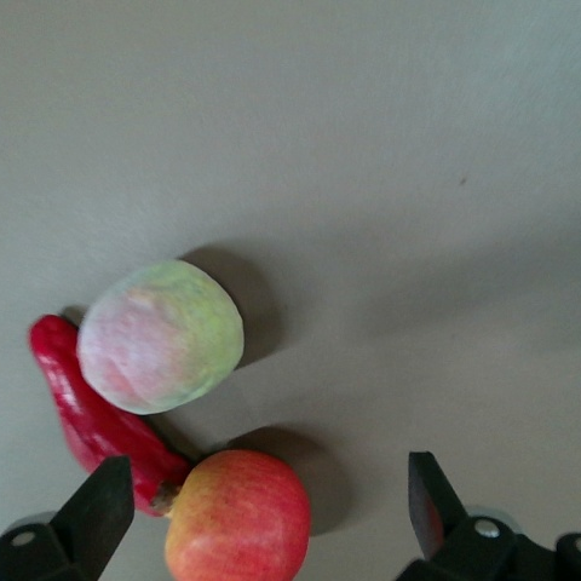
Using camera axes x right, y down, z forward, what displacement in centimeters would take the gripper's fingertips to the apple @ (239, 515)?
(-2.0, 4.8, 6.3)
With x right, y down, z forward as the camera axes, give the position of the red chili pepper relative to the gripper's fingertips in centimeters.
(-10.3, 1.8, 10.0)
